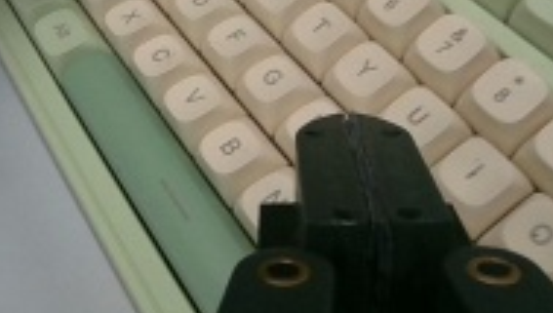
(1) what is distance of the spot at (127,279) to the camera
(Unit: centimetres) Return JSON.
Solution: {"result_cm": 15.2}
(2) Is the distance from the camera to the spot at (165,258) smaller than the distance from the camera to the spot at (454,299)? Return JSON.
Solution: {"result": false}
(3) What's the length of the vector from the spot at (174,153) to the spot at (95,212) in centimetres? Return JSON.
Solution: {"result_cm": 2.5}
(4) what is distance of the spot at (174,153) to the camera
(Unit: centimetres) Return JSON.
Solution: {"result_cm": 16.0}
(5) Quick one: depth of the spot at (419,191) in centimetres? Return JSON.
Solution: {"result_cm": 7.8}
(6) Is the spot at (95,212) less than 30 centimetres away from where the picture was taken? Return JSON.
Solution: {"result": true}
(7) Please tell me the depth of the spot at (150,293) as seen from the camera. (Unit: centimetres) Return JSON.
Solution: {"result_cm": 14.8}
